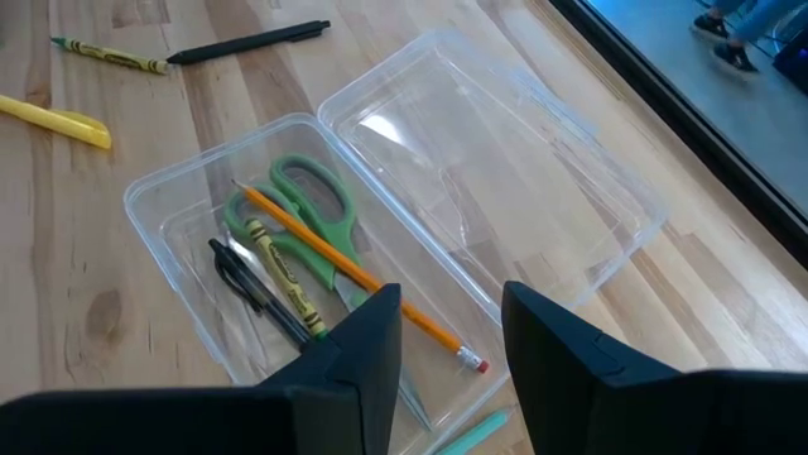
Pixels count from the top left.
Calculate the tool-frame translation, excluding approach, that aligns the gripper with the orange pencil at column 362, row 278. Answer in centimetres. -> left: 4.0 centimetres, down: 5.8 centimetres
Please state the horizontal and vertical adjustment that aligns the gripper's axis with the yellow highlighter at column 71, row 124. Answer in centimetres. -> left: 24.2 centimetres, up: 2.7 centimetres
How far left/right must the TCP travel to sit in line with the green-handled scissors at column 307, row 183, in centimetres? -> left: 8.3 centimetres
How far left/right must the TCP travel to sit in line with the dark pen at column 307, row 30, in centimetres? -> left: 10.8 centimetres
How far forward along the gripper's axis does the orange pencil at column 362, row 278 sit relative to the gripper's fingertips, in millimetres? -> 127 millimetres
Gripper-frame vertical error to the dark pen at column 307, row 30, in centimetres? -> up: 9.7 centimetres
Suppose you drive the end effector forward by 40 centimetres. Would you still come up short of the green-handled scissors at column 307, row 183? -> no
